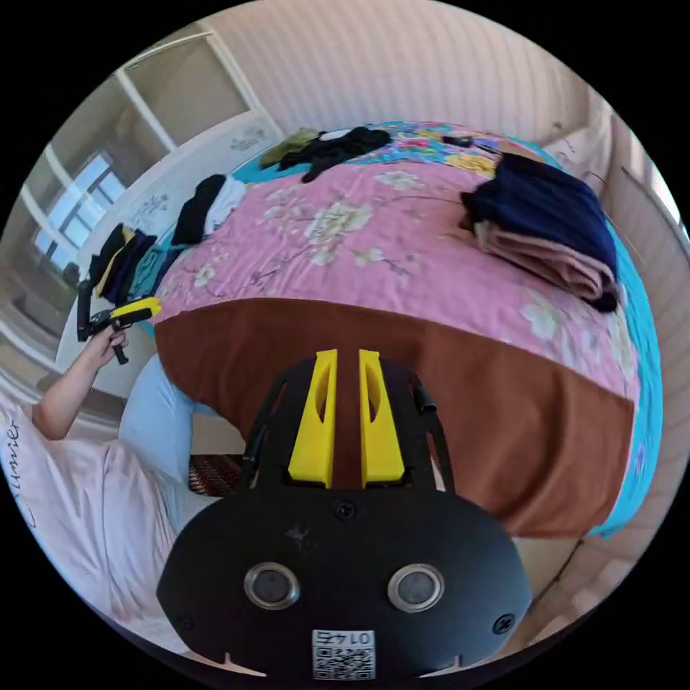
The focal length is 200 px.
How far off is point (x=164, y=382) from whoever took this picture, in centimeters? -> 38.4
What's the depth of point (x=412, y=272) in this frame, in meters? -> 0.286
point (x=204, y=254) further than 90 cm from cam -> No.
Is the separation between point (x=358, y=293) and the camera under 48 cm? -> Yes.
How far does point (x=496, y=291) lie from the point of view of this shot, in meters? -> 0.238
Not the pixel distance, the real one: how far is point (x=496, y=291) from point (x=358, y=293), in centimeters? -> 20.9
